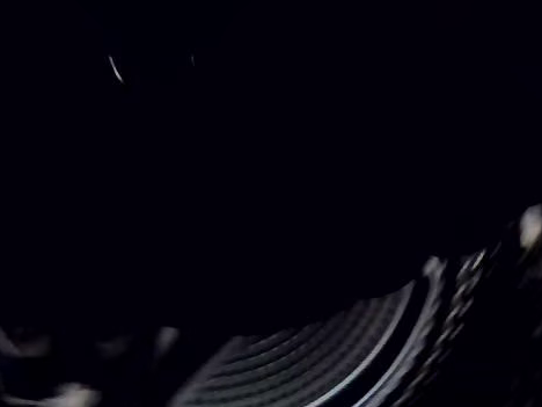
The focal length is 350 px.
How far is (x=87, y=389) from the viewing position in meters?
0.105

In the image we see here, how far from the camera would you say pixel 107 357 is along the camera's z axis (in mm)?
112

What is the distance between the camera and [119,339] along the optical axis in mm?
115

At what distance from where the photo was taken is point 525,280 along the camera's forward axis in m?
0.085

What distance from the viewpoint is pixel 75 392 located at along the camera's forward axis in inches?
3.96

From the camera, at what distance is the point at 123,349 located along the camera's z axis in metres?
0.117
